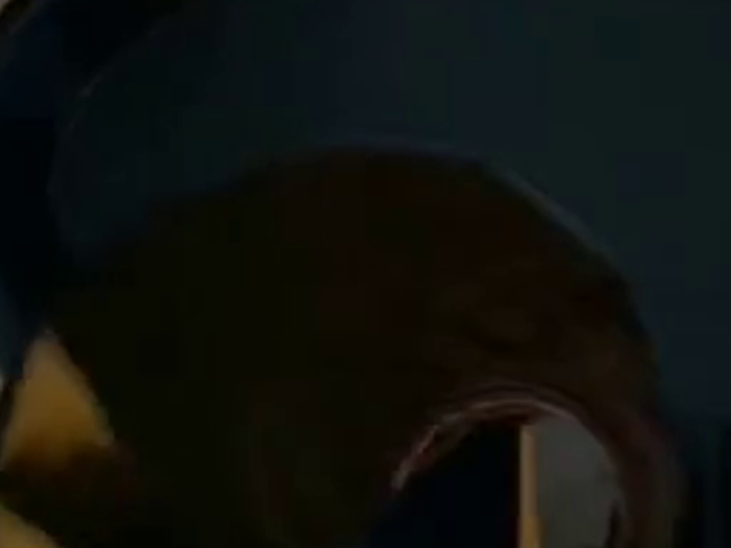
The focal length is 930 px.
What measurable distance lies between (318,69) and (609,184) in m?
0.086

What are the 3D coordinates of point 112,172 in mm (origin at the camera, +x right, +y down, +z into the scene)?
(-66, -27, 268)

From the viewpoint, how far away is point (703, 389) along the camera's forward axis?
0.198m

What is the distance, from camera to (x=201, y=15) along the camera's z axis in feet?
0.899

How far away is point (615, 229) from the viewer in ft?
0.708

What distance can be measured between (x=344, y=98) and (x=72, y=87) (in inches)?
3.06

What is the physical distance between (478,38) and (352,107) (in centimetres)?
3.7

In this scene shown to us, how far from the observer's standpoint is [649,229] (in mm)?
213

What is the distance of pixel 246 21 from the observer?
268 mm

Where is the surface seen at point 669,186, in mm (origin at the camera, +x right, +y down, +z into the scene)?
(73, -21, 214)

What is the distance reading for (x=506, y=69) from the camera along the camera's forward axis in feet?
0.778

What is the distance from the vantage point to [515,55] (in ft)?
0.780

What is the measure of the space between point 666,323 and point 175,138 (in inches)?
5.56

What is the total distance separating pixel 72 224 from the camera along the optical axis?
0.877 feet

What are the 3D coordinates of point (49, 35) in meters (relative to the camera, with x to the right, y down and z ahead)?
(-0.082, -0.063, 0.271)

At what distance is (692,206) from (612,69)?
0.042 meters

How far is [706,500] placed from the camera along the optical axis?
0.625 ft
